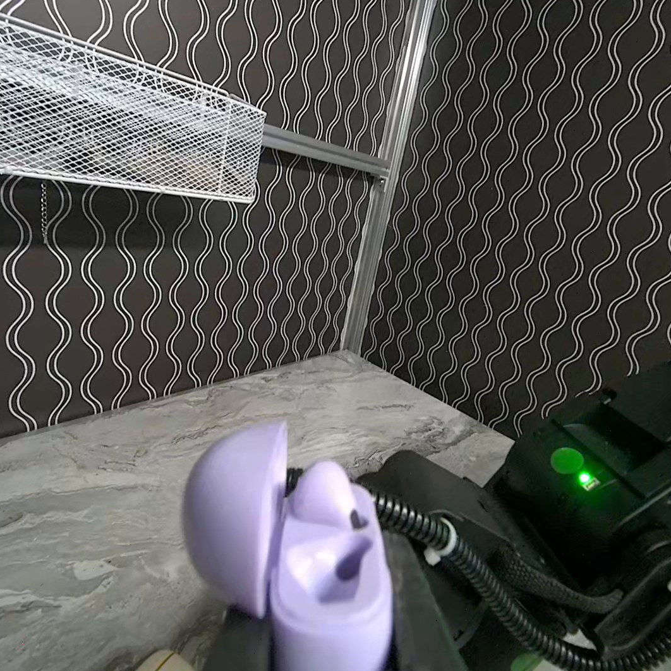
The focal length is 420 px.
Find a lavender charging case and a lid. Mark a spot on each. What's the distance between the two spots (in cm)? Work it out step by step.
Lavender charging case: at (291, 557), depth ≈ 7.3 cm
Lid: at (236, 483), depth ≈ 7.5 cm
Offset in the image plane ≈ 1.5 cm
Depth offset = 7.5 - 7.3 = 0.2 cm
Distance = √(offset in the image plane² + depth offset²) = √(1.5² + 0.2²) = 1.5 cm
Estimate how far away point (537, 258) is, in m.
0.76
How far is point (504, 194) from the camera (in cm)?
79.2
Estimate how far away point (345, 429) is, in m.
0.69
